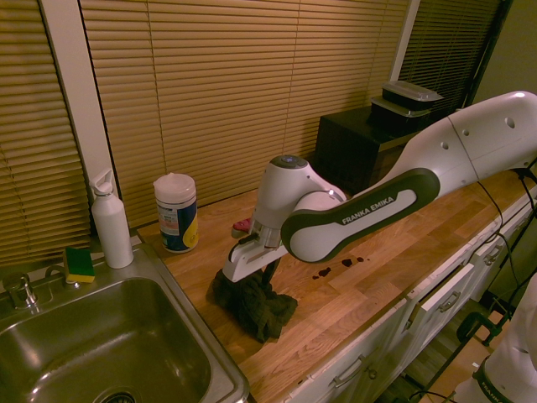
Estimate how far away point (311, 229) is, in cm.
53.0
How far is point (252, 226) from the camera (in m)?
0.678
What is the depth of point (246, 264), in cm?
67.2
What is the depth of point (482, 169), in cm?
48.0
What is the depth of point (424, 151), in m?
0.493
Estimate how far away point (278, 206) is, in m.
0.624
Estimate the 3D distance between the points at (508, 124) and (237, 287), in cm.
57.3
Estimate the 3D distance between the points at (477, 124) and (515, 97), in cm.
5.7
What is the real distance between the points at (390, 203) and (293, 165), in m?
0.186
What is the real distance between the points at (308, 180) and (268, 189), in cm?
7.4
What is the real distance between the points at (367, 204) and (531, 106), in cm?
24.5
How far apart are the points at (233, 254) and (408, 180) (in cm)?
34.2
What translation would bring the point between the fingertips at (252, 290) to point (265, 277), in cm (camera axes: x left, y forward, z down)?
-3.0, 1.8, -2.8
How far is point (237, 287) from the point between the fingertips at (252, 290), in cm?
6.6
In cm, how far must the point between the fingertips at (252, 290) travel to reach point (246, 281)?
8.5
